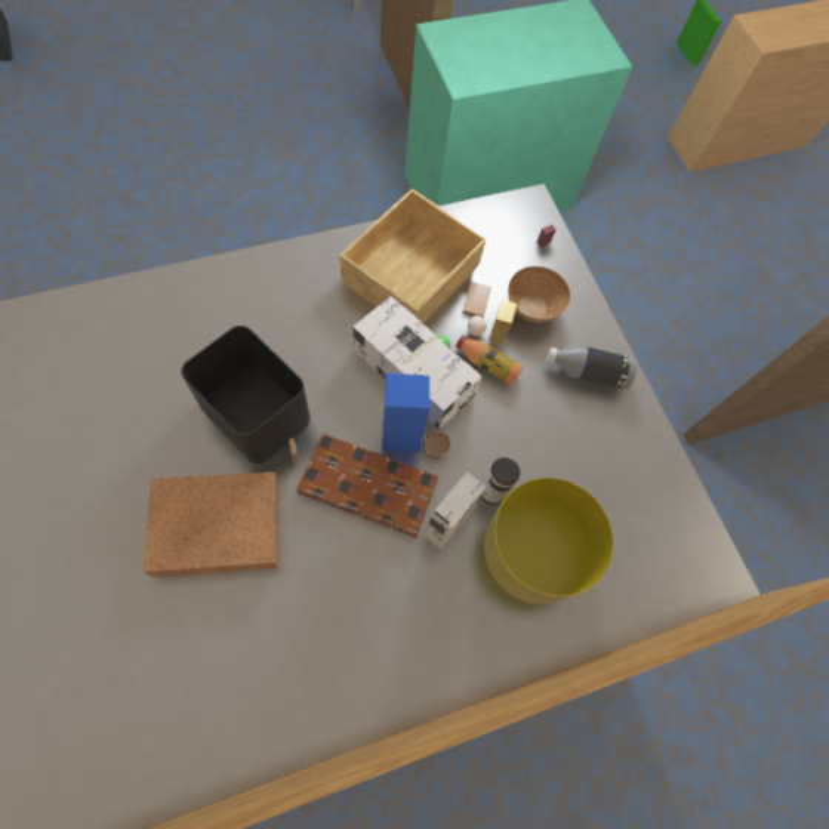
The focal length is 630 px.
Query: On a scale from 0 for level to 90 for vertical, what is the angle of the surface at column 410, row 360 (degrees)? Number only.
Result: 0
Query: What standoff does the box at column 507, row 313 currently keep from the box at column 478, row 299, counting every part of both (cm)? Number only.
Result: 2.4
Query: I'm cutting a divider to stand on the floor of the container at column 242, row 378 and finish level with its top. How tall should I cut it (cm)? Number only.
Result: 14.8
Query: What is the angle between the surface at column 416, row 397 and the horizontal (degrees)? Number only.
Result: 0
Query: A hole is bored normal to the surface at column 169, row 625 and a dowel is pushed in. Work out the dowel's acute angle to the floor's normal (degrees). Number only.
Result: 0
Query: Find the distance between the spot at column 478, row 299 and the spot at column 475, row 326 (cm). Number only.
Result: 9.2
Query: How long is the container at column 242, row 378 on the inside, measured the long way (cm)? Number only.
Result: 18.7
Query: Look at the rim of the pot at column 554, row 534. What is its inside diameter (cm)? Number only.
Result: 20.6
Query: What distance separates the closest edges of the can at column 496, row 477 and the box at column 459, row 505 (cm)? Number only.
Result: 3.2
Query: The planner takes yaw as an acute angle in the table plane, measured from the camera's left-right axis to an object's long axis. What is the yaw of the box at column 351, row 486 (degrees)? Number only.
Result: 20
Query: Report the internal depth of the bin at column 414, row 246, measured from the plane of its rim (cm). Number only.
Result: 8.7
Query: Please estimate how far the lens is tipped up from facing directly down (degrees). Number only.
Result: 24
